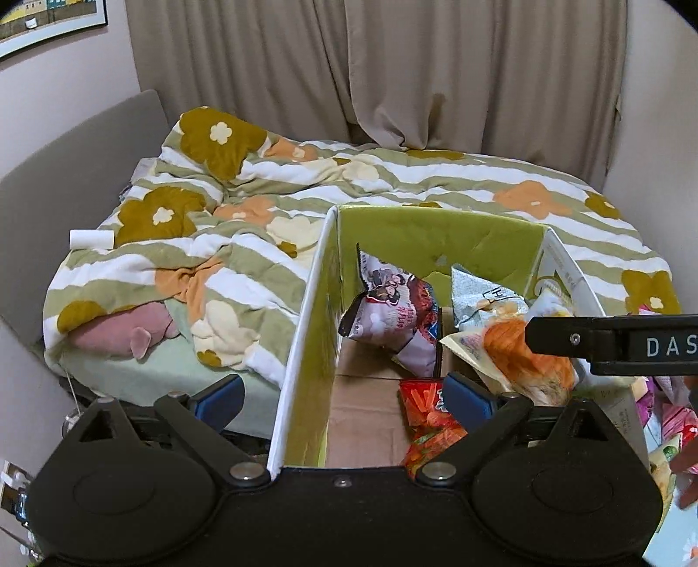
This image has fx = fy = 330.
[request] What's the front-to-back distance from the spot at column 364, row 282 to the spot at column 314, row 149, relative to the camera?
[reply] 80.8 centimeters
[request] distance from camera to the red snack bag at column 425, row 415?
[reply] 24.3 centimeters
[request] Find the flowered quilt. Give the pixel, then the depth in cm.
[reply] column 244, row 244, 68.9 centimeters
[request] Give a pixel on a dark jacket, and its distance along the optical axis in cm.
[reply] not visible
